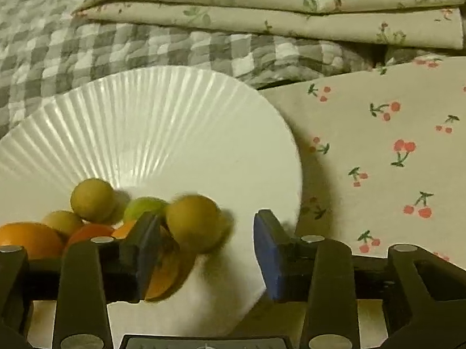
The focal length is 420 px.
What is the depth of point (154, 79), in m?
0.280
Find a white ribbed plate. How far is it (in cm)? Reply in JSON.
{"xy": [167, 133], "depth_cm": 26.3}
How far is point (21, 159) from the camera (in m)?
0.271
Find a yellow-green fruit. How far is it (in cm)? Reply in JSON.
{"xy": [94, 197], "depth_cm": 23.6}
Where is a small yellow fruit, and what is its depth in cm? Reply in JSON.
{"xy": [66, 222], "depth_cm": 22.4}
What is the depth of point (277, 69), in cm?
25.9
